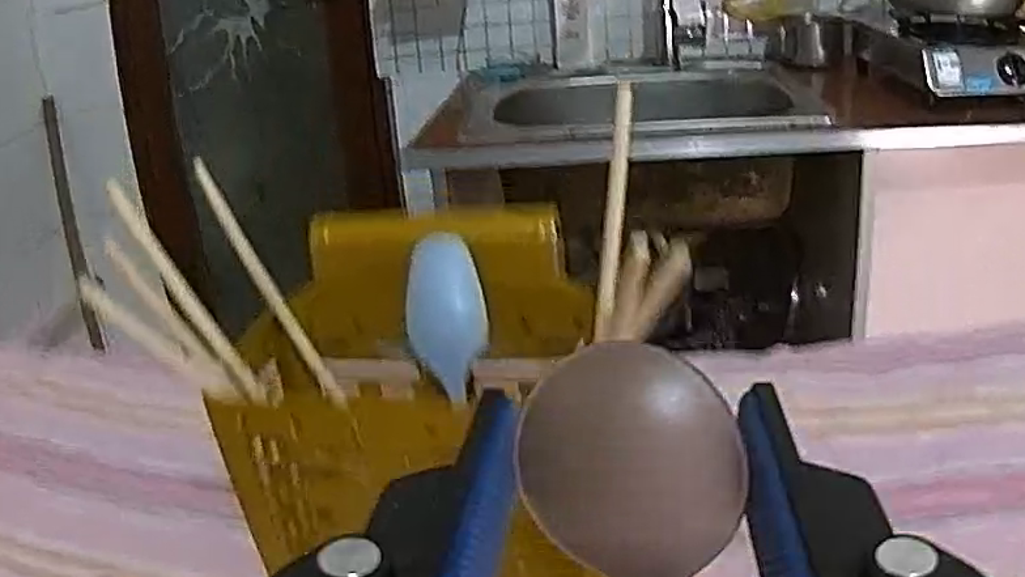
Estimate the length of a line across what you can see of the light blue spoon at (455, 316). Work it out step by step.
Physical span: about 3.3 cm
Edges: (405, 316), (488, 316)
Span in pixels = 488 - 405 = 83 px
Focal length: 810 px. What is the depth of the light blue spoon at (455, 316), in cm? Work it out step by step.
Depth = focal length * physical span / span in pixels = 810 * 3.3 / 83 = 32.2 cm
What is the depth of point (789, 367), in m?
0.483
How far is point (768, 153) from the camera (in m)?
1.110
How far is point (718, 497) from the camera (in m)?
0.109
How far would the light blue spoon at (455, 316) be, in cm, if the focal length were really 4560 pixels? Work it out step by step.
Depth = focal length * physical span / span in pixels = 4560 * 3.3 / 83 = 181.3 cm
